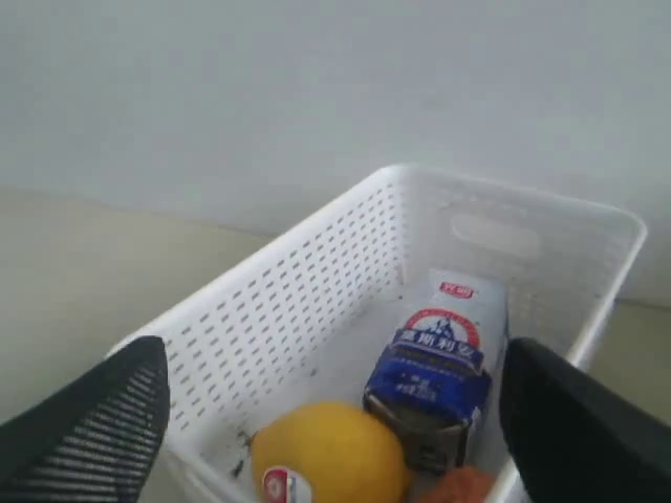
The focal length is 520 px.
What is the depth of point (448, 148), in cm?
32.2
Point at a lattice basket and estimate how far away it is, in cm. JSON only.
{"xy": [305, 304], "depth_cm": 28.4}
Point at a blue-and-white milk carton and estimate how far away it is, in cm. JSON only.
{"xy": [435, 367], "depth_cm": 22.8}
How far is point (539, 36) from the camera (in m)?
0.27
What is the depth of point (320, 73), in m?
0.33
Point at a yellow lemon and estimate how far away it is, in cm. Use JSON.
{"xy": [330, 452], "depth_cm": 19.8}
